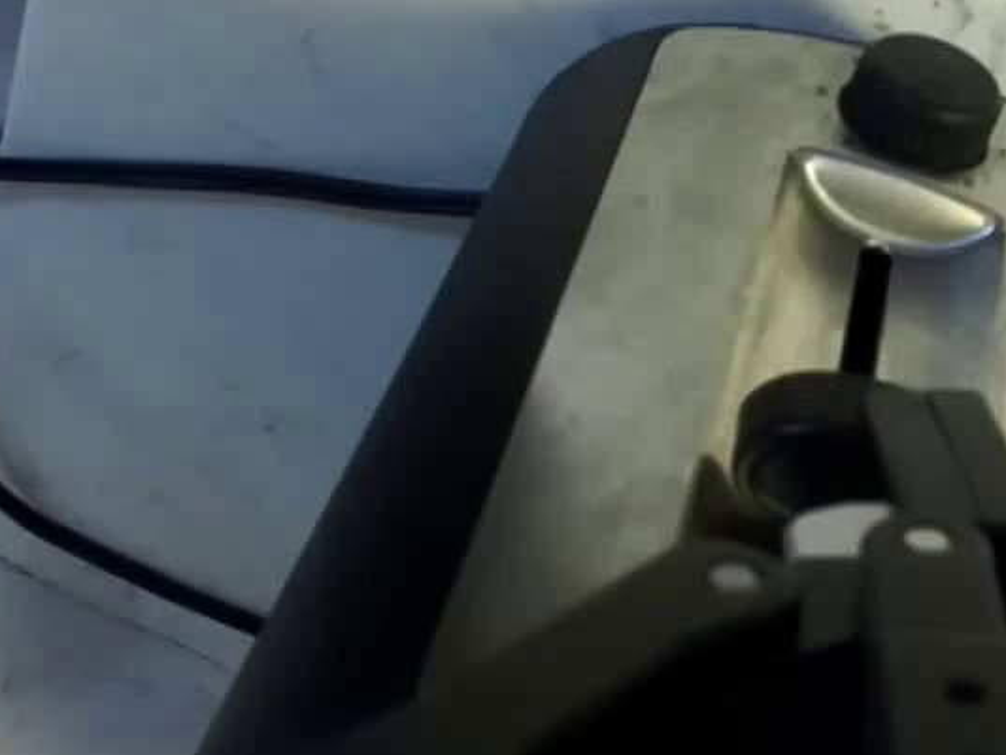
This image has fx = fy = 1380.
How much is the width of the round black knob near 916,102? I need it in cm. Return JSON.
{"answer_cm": 2.6}
